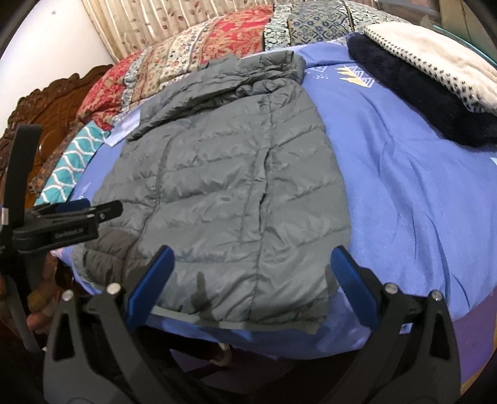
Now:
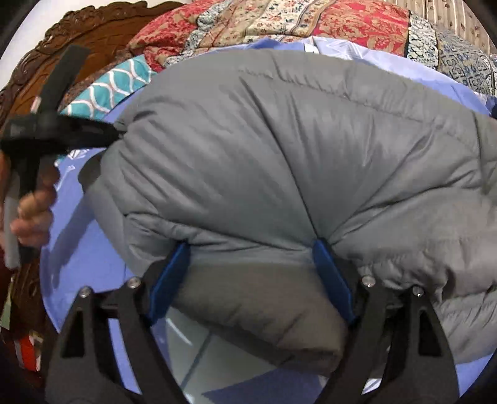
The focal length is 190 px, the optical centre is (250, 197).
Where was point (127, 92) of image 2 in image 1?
[92, 152]
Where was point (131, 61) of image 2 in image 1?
[86, 128]
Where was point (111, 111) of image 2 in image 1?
[85, 170]
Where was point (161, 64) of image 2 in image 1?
[109, 124]
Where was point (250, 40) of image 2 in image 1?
[164, 87]
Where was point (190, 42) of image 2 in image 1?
[124, 100]
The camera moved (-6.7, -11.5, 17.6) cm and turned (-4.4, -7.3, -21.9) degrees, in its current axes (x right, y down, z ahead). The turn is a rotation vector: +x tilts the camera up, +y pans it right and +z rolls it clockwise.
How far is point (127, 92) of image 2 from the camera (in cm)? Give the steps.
In image 1: (92, 152)
Lens distortion: too large to triangulate
Depth: about 47.0 cm
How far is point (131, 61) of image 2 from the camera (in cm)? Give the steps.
In image 1: (86, 128)
Lens distortion: too large to triangulate
Depth: about 46.0 cm
